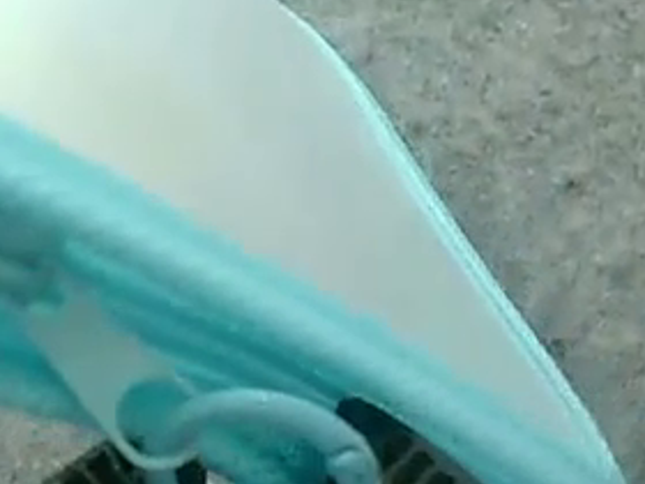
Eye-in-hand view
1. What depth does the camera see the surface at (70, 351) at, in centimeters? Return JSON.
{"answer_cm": 11.0}
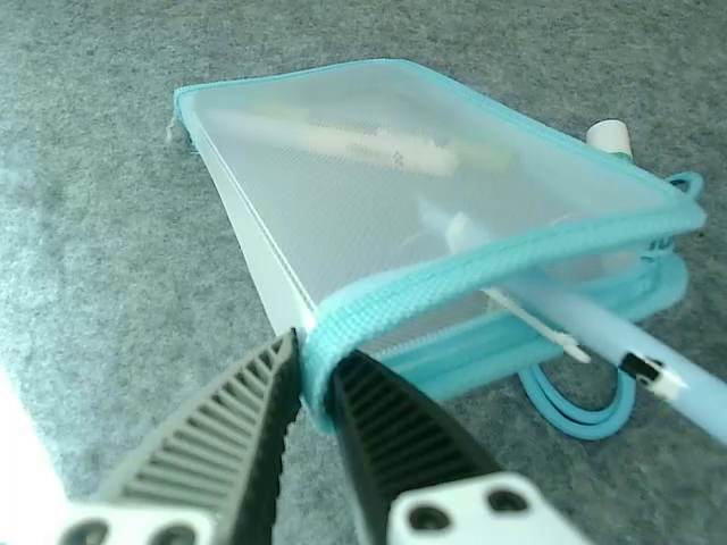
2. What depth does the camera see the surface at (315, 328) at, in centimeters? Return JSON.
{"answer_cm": 12.2}
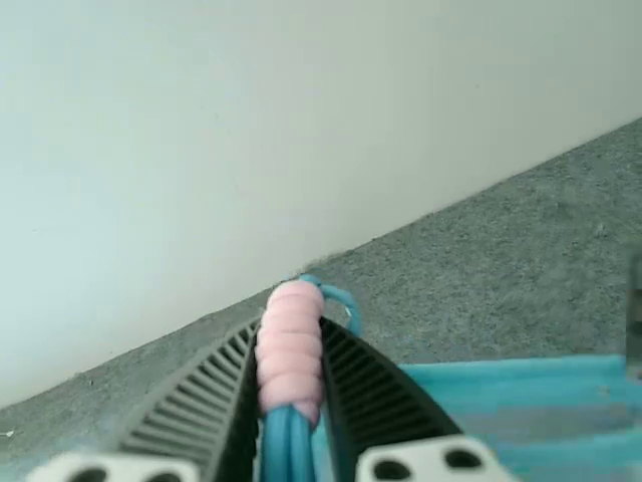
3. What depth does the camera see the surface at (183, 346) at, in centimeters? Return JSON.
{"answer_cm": 53.0}
